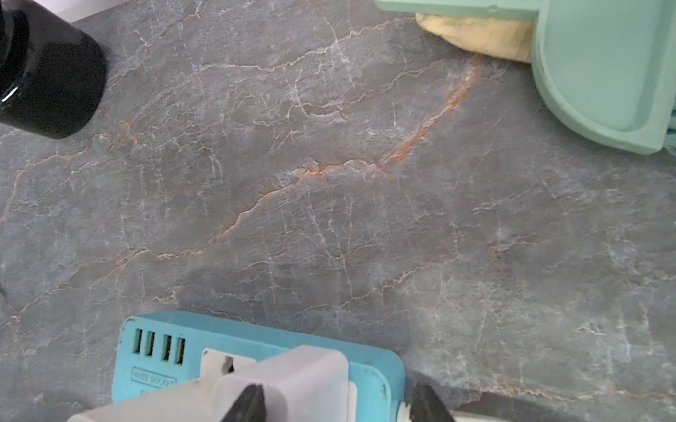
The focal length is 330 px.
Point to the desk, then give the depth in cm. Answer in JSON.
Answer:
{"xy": [320, 189], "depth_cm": 18.9}

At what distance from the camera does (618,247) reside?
13.7 centimetres

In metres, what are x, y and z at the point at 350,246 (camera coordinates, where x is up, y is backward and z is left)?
(-0.018, -0.177, -0.007)

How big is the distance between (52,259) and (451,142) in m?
0.316

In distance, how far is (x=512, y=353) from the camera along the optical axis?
14.3cm

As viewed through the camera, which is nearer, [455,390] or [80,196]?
[455,390]

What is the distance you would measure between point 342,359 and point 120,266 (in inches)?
7.73

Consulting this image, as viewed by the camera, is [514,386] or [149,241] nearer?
[514,386]

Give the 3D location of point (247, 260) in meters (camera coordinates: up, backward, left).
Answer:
(-0.028, -0.199, 0.055)

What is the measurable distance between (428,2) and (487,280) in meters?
0.125

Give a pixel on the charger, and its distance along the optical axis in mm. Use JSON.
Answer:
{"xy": [301, 376], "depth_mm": 98}

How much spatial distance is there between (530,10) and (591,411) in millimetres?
157

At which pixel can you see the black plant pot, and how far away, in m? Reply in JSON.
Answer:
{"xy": [30, 72], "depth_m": 0.234}

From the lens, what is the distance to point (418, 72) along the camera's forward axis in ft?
0.589

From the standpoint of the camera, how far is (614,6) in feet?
0.453

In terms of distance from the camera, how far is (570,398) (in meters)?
0.134

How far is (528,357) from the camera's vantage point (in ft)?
0.463

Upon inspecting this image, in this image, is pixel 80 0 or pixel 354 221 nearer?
pixel 354 221

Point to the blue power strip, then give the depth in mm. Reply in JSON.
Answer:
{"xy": [147, 366], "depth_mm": 175}

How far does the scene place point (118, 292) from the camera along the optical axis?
0.232m

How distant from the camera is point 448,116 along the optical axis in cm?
17.0
